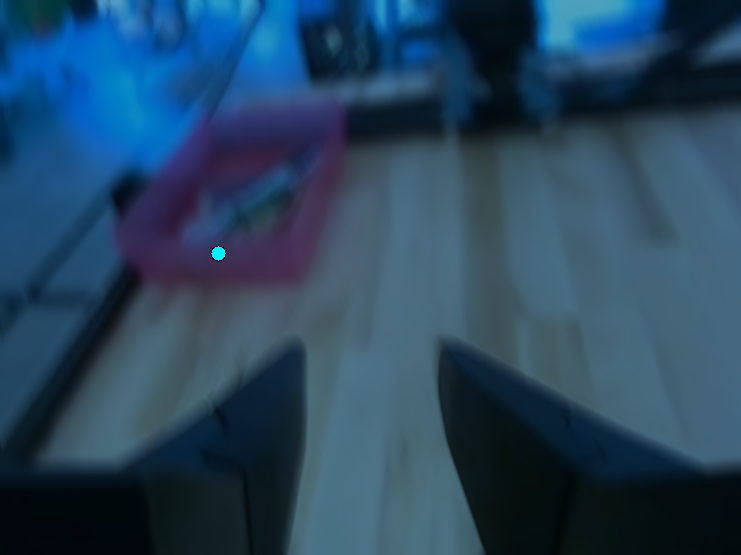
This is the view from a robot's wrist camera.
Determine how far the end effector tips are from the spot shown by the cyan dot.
Approximately 0.35 metres
